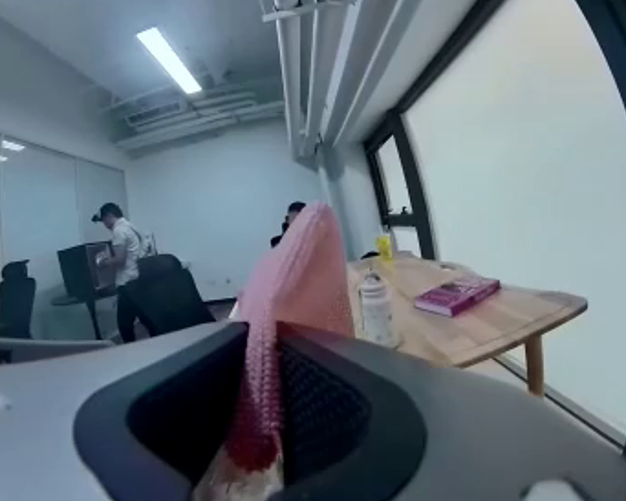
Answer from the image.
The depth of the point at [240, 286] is 407 cm.
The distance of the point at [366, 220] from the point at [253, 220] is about 177 cm.
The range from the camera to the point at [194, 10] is 186 cm.
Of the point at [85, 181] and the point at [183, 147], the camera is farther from the point at [183, 147].
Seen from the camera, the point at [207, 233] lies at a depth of 395 cm.
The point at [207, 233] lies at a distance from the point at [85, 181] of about 190 cm.
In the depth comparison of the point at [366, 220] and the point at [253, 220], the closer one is the point at [366, 220].
